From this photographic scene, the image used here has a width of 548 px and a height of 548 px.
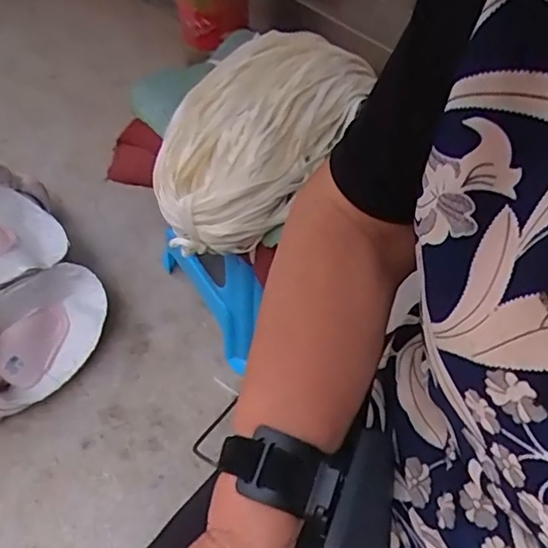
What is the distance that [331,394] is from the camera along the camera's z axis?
317 millimetres

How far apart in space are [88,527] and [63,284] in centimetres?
33.5

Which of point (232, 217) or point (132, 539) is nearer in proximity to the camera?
point (232, 217)

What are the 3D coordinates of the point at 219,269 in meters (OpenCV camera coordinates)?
(-0.082, -0.007, 0.847)

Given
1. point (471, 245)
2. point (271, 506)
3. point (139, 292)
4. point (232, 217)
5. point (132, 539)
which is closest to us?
point (471, 245)

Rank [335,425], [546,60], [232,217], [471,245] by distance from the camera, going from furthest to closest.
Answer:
[232,217], [335,425], [471,245], [546,60]

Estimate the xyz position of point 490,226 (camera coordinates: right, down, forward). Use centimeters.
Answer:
(8.8, -1.9, 23.0)

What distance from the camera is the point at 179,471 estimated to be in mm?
755

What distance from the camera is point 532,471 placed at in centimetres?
22.0

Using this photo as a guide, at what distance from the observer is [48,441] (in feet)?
2.526

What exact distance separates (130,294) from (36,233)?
0.180m

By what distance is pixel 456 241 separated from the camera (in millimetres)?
241

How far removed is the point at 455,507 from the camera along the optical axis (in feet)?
0.928

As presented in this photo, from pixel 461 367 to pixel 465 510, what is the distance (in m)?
0.089

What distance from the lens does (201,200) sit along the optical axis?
0.594m

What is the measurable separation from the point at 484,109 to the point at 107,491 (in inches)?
26.88

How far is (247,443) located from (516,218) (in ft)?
0.574

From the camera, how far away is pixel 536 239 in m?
0.209

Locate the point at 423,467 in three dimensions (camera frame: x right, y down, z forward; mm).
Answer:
(80, 104, 305)

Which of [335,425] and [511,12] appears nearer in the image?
[511,12]

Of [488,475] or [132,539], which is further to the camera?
[132,539]

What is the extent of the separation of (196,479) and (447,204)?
621 millimetres

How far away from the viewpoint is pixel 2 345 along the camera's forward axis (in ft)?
2.516
